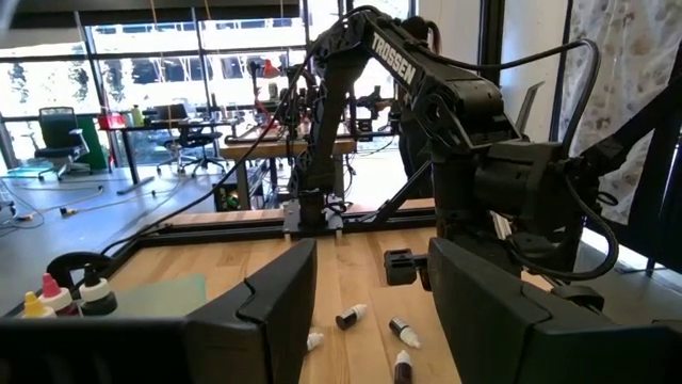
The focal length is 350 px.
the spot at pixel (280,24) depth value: 153 in
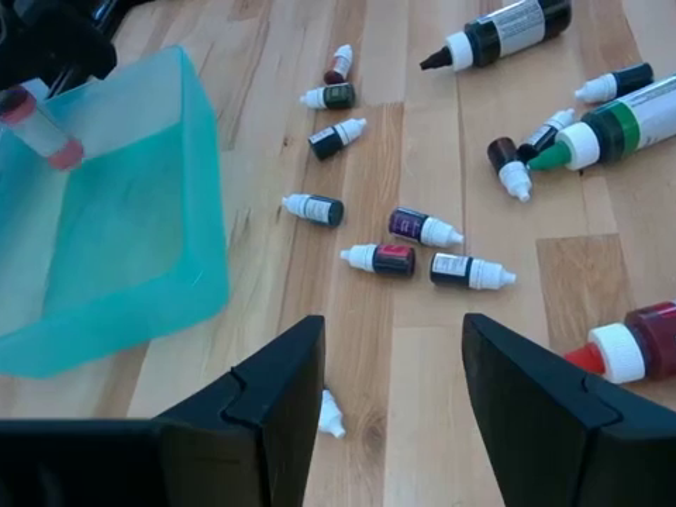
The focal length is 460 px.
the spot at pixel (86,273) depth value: 15 in
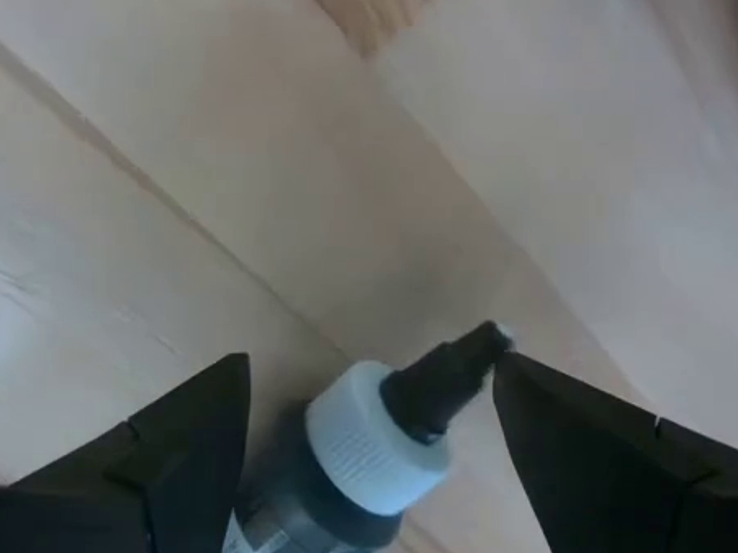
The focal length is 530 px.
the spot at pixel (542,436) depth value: 4 in
